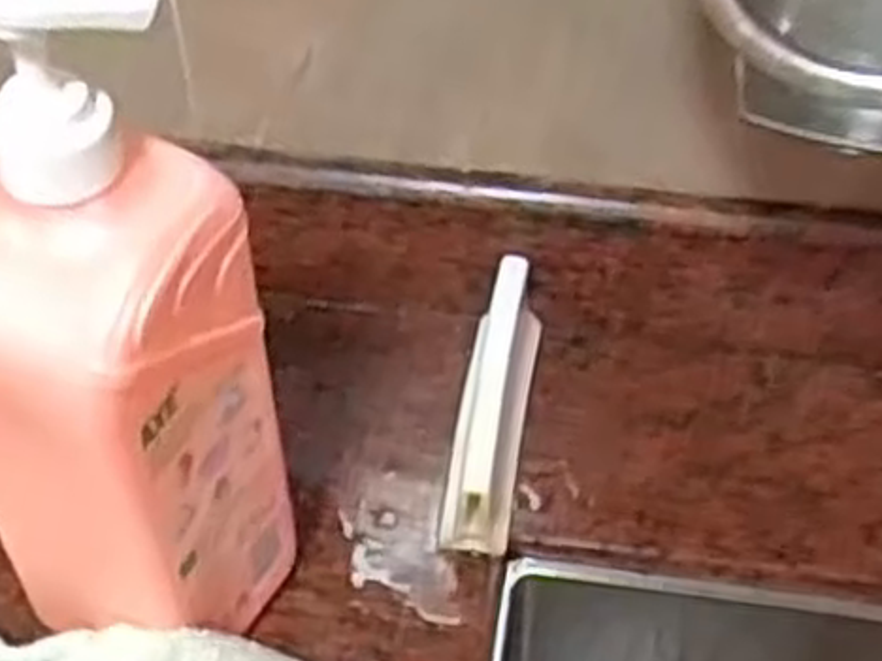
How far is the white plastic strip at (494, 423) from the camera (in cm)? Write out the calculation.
Edges: (517, 255), (469, 555)
Real span ≈ 13.4 cm
Span in the image = √((517 - 469)² + (555 - 255)²) = 304 px
Focal length ≈ 1370 px
Depth = focal length × real span / span in the image = 1370 × 13.4 / 304 = 60.4 cm
